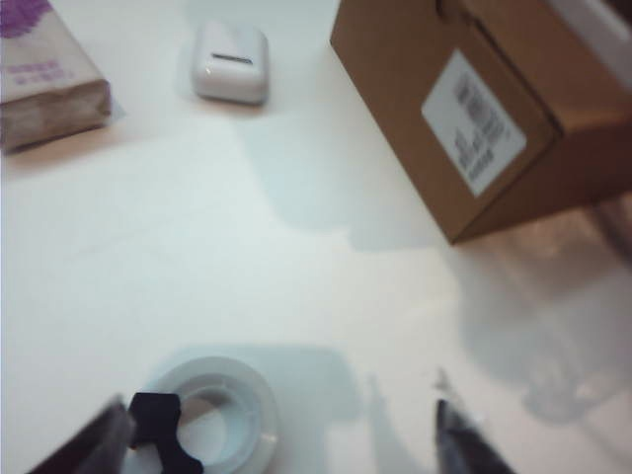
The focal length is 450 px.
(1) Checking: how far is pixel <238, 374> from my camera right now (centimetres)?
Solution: roughly 17.7 centimetres
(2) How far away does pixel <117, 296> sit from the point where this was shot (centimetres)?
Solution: roughly 18.3 centimetres
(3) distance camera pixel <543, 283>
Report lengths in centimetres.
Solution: roughly 24.5 centimetres
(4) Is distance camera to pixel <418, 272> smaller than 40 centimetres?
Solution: yes
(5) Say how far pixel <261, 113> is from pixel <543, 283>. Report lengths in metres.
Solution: roughly 0.182 metres
